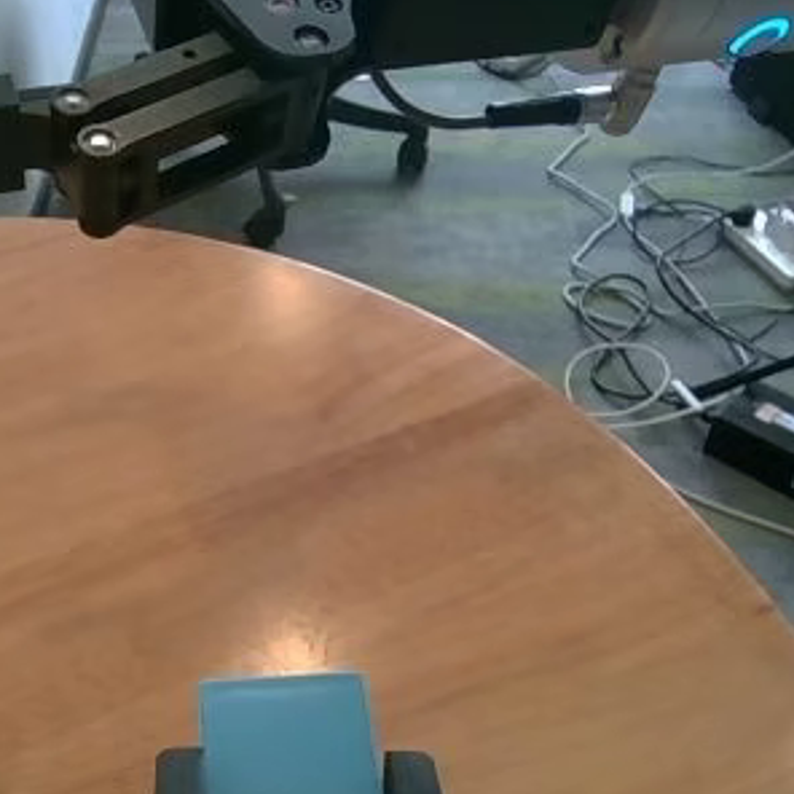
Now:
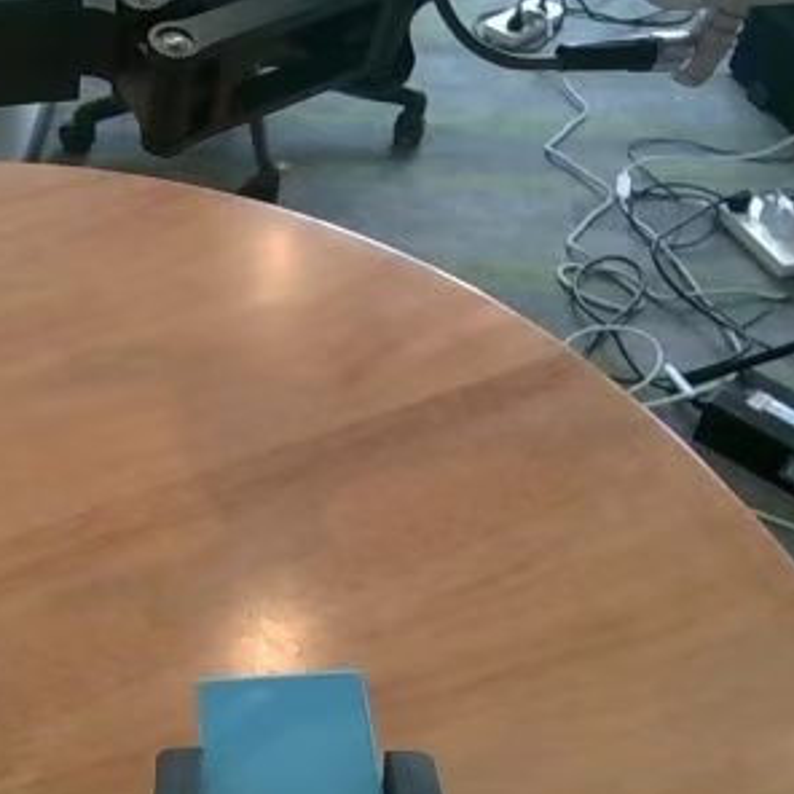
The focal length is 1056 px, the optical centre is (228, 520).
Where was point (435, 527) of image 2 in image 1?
[406, 552]
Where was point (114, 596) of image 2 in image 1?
[101, 627]
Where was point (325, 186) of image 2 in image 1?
[331, 216]
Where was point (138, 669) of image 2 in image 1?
[123, 694]
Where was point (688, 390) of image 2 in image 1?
[696, 404]
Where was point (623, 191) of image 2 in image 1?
[627, 210]
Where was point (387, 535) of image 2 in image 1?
[360, 561]
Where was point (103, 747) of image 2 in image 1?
[90, 768]
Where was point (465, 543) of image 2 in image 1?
[434, 566]
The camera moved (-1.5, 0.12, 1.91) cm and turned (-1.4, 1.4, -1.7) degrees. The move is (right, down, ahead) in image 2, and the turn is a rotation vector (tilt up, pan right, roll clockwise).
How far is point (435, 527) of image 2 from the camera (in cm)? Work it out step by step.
In image 1: (406, 552)
Lens distortion: small
Corrected for the turn = (406, 552) rotated by (1.4, -1.4, 1.7) degrees = (379, 531)
Shift in x = 379 - 435 = -56 px
Pixels from centre = 379 - 228 = 151 px
Depth = (focal length · move right - pixels from centre · move ahead) / shift = (1056 · (-1.5) - 151 · 1.91) / (-56) = (-1584 - 288.41) / (-56) = -1872.41 / (-56) = 33.4 cm
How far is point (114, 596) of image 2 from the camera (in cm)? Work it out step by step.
In image 1: (101, 627)
Lens distortion: small
Corrected for the turn = (101, 627) rotated by (1.4, -1.4, 1.7) degrees = (72, 597)
Shift in x = 72 - 114 = -42 px
Pixels from centre = 72 - 228 = -156 px
Depth = (focal length · move right - pixels from centre · move ahead) / shift = (1056 · (-1.5) - (-156) · 1.91) / (-42) = (-1584 - (-297.96)) / (-42) = -1286.04 / (-42) = 30.6 cm
